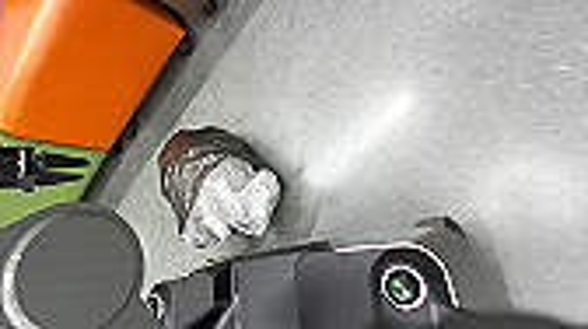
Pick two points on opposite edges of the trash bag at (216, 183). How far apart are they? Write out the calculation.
Real size ≈ 27.1 cm
Edge pixels: (166, 193), (270, 174)
Size in pixels = √((270 − 166)² + (193 − 174)²) = 106 px
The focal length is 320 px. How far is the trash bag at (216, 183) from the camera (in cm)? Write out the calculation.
Depth = focal length × real size ÷ size in pixels = 320 × 27.1 ÷ 106 = 81.8 cm
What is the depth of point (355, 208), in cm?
75.2
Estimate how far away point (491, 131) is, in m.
0.618
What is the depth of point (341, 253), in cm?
46.9
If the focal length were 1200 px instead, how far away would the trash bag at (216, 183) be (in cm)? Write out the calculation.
Depth = focal length × real size ÷ size in pixels = 1200 × 27.1 ÷ 106 = 306.8 cm
